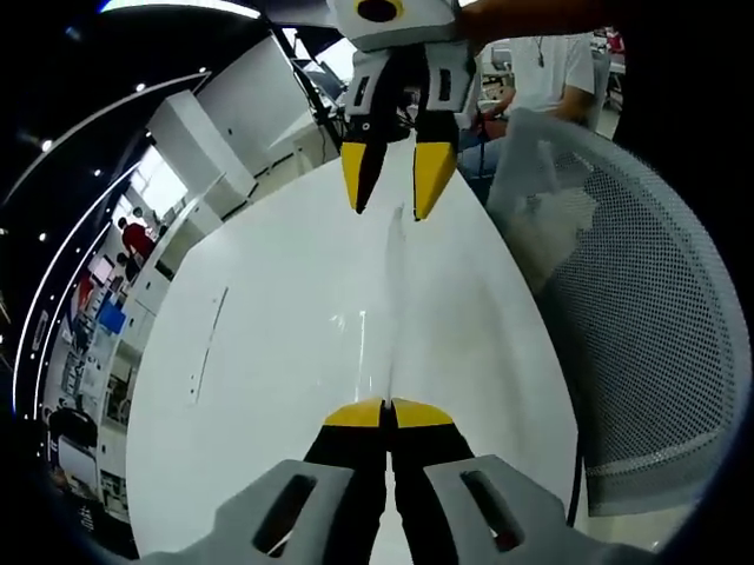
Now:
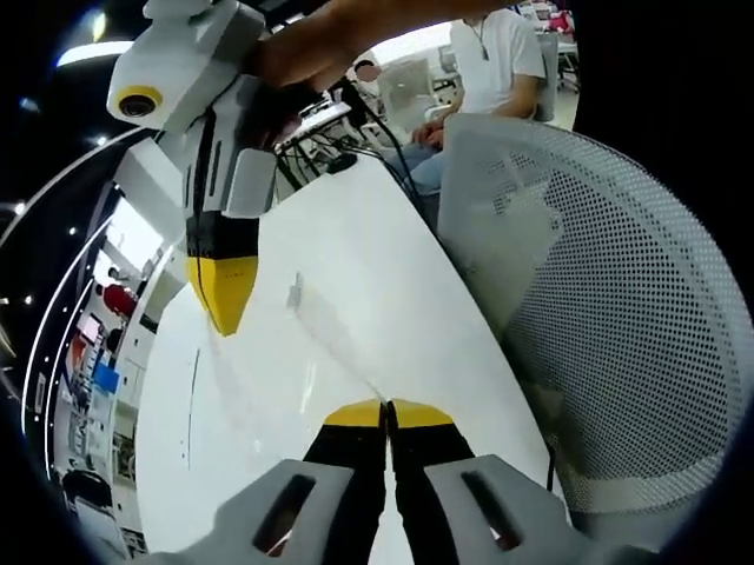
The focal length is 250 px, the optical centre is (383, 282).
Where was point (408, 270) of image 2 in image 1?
[459, 232]
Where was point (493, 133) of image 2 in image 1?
[551, 131]
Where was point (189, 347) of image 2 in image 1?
[214, 286]
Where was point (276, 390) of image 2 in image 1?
[315, 325]
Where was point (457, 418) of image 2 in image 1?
[496, 360]
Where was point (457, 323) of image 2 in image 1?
[501, 280]
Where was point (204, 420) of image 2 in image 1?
[223, 355]
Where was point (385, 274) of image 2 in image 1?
[438, 233]
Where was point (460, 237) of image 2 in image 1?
[508, 212]
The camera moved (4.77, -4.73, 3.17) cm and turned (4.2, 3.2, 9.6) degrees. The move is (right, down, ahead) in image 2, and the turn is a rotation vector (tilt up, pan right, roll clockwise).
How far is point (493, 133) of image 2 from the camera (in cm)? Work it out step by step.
In image 1: (551, 131)
Lens distortion: too large to triangulate
Depth ≈ 18.9 cm
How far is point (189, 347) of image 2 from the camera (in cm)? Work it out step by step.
In image 1: (214, 286)
Lens distortion: too large to triangulate
Depth ≈ 51.8 cm
